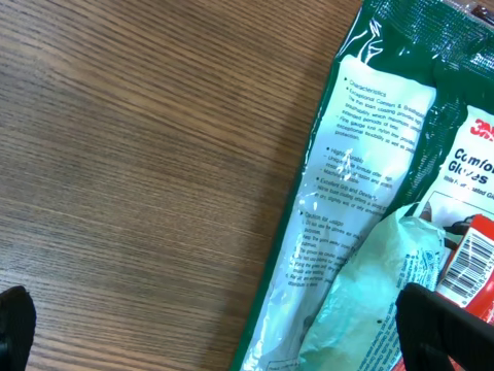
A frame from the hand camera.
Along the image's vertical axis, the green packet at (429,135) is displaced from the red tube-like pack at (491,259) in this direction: up.
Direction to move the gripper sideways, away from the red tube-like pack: left.
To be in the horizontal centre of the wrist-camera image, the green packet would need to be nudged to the left.
